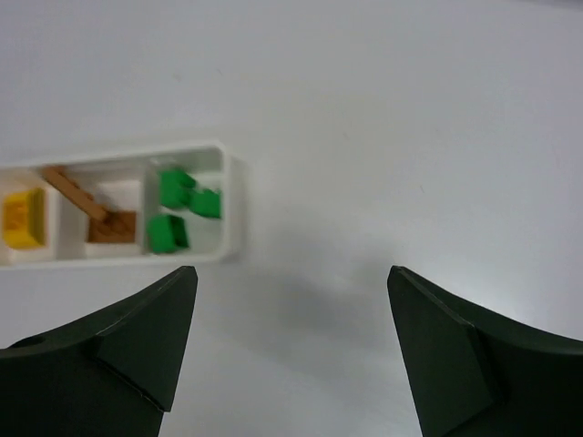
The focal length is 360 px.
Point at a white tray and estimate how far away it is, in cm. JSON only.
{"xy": [120, 177], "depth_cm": 35.5}
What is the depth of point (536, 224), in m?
0.284
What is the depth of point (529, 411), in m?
0.062
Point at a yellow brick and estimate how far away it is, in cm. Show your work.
Pixel: (23, 208)
Opposite edges: (23, 192), (23, 248)
Size in pixels = 248 - 192 = 56 px
True size ≈ 5.6 cm
Depth = focal length · true size / size in pixels = 360 · 5.6 / 56 = 36.0 cm
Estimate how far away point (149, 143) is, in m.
0.365
